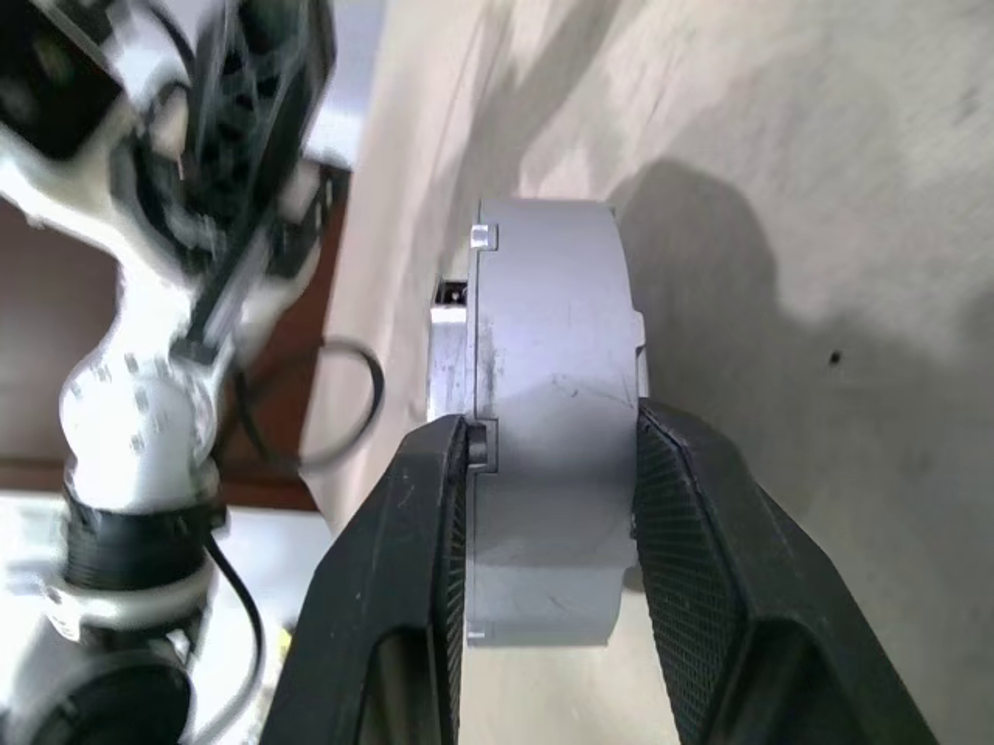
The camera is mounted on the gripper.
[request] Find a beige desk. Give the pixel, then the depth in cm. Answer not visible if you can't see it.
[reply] <839, 187>, 10.4 centimetres
